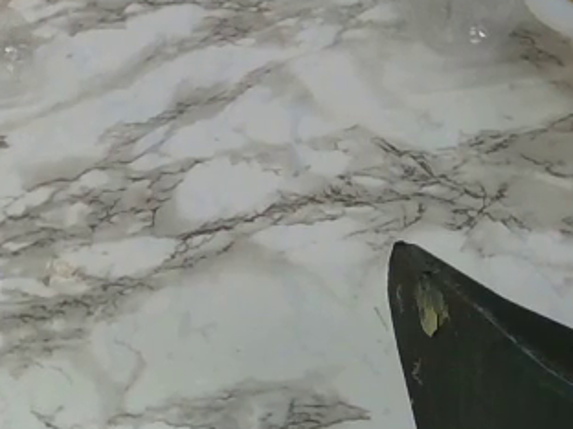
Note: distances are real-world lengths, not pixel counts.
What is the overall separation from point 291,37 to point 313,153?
9.3 centimetres

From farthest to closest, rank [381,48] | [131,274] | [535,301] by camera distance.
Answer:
1. [381,48]
2. [131,274]
3. [535,301]

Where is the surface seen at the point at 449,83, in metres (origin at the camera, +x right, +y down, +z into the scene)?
(0.094, -0.077, 0.425)

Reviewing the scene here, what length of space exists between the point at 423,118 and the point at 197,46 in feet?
0.549

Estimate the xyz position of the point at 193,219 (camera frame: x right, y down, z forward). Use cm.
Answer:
(-5.5, 0.2, 42.6)

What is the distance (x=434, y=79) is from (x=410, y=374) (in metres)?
0.317

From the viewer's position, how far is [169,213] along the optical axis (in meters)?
0.433

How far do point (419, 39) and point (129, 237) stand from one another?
0.214 meters

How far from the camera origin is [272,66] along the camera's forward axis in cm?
46.4

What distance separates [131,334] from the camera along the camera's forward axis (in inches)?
15.84

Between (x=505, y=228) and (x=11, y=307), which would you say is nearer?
(x=505, y=228)

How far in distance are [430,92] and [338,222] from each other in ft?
0.316

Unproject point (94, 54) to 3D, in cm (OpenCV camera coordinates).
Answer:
(-14.0, -11.8, 51.1)

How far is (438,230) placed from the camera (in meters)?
0.387

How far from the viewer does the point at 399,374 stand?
358 mm

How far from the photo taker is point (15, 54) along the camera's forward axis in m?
0.533

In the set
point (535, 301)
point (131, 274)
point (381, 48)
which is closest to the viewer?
point (535, 301)

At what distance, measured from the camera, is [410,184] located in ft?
1.319

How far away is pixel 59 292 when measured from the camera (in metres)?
0.426

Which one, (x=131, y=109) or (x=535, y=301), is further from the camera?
(x=131, y=109)

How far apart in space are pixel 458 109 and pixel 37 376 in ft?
0.929

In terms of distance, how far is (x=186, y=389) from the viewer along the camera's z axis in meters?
0.380

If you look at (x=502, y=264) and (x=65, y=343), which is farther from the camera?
(x=65, y=343)
